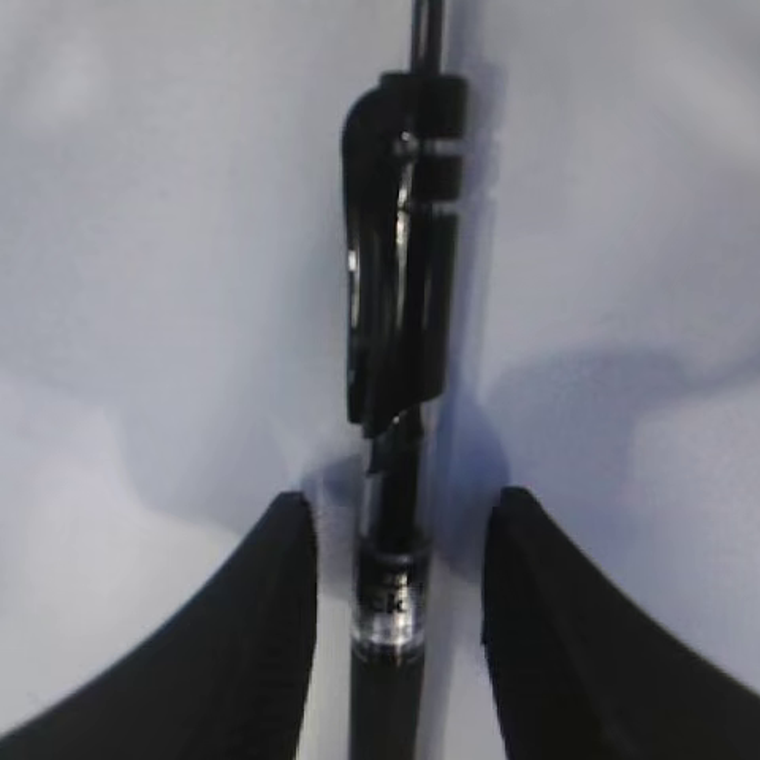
Query: How far are the fingers' ends from the pen at [396, 364]?
Result: The gap is 2.7 cm.
